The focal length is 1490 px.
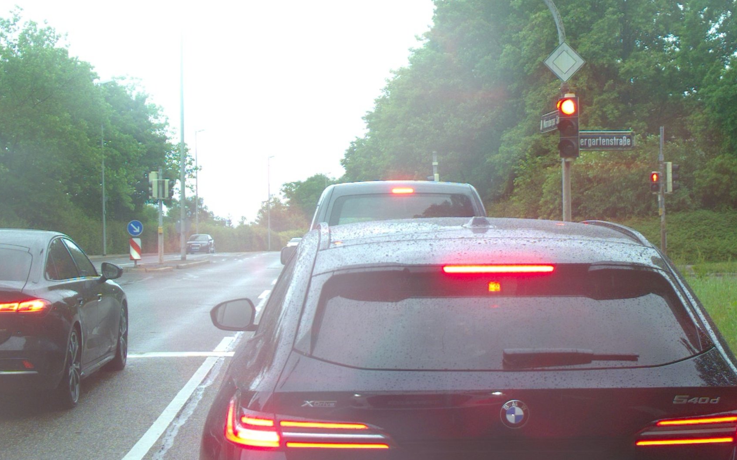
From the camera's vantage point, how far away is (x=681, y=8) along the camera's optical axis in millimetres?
59228

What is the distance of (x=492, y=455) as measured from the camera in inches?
165

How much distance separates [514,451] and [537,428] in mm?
92

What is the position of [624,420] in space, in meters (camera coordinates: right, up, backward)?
(0.72, -0.53, -4.19)

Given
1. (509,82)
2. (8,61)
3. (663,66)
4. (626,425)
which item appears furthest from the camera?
(8,61)

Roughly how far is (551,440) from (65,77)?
7772 centimetres

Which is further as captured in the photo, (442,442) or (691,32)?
(691,32)

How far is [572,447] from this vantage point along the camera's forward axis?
13.5 ft

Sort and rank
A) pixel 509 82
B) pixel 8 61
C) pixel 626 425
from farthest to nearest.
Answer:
pixel 8 61
pixel 509 82
pixel 626 425

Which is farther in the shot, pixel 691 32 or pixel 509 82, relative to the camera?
pixel 509 82

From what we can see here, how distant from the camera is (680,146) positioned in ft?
168

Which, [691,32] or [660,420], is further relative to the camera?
[691,32]

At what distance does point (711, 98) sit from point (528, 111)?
43.6 feet

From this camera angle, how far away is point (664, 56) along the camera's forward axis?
2274 inches

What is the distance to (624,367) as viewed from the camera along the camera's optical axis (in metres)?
4.20

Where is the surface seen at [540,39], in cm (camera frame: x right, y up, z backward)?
(713, 786, -6203)

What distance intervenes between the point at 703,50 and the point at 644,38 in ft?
26.8

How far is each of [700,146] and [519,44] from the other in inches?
480

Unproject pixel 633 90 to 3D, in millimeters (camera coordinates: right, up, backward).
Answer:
(10283, 5388, -57879)

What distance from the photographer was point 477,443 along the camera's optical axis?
415cm

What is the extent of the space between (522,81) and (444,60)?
5.33m

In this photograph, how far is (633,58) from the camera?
68664 mm

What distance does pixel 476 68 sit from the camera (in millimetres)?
66505
